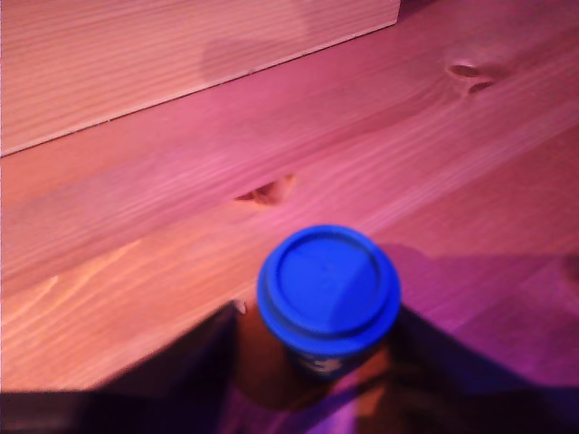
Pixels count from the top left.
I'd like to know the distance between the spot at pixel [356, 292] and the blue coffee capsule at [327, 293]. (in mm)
roughly 7 mm
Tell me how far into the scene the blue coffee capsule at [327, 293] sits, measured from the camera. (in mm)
roughly 96 mm
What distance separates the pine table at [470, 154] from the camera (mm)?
roughly 184 mm
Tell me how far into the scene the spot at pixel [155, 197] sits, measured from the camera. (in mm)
roughly 170 mm
